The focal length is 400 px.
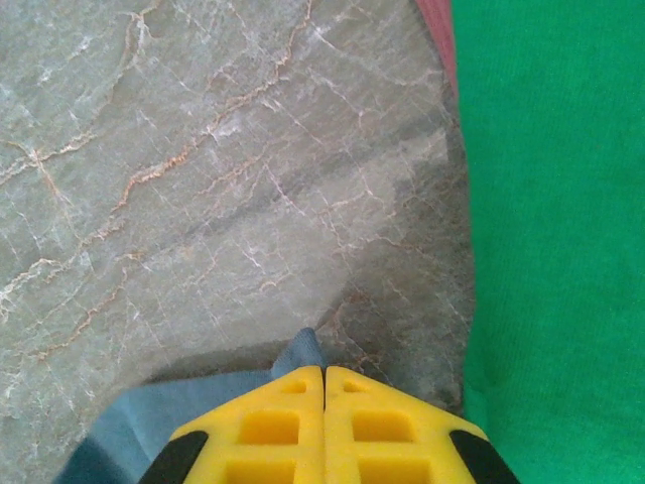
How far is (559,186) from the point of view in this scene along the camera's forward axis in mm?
69

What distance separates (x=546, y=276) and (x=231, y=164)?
0.10 meters

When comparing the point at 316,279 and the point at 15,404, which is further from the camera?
the point at 15,404

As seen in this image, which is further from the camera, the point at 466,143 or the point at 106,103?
the point at 106,103

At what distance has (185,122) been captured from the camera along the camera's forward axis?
135mm

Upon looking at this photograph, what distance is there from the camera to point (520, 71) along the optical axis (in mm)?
68

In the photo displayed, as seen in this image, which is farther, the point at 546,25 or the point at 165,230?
the point at 165,230

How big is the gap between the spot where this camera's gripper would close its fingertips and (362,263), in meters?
0.04

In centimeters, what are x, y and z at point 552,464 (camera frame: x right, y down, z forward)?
(4.5, 4.5, 7.8)

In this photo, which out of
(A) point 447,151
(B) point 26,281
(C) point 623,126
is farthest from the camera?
(B) point 26,281

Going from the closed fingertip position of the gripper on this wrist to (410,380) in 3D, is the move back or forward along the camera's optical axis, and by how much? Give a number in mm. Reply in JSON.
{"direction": "forward", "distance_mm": 31}

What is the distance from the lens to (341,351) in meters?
0.13

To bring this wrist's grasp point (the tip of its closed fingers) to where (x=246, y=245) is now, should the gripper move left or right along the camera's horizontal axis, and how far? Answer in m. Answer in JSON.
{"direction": "left", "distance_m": 0.028}

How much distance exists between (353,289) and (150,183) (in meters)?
0.08

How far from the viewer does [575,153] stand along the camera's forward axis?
6.8 cm

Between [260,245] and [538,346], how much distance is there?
88 millimetres

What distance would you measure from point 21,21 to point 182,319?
129mm

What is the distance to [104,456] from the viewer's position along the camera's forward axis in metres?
0.15

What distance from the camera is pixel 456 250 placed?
0.12 m

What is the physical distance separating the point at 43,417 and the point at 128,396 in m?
0.05

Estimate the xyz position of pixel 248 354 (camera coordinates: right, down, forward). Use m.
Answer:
(-0.028, 0.041, 0.138)

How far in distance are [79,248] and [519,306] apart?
0.16 metres

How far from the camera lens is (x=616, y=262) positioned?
6.8 centimetres

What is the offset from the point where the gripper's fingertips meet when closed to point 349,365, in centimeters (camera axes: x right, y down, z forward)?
(0.7, 0.6, 3.6)

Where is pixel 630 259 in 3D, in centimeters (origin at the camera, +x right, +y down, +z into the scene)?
(5.2, 0.4, 6.7)

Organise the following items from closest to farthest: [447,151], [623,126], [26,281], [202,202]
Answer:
[623,126] < [447,151] < [202,202] < [26,281]

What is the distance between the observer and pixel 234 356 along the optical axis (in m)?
0.14
